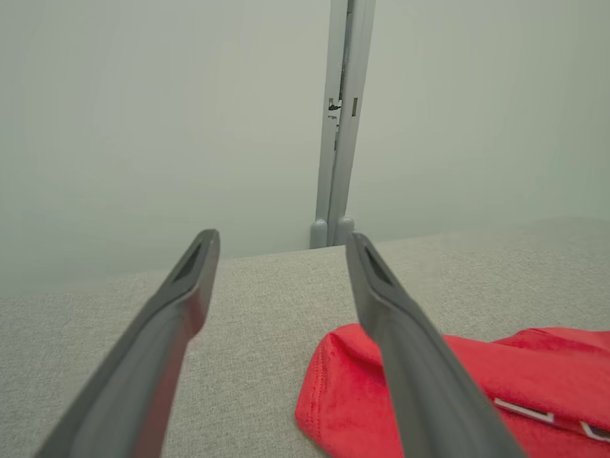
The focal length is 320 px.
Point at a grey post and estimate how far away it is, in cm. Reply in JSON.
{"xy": [346, 124], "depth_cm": 61.0}
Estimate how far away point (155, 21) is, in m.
0.465
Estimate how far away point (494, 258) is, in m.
0.378
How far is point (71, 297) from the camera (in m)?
0.325
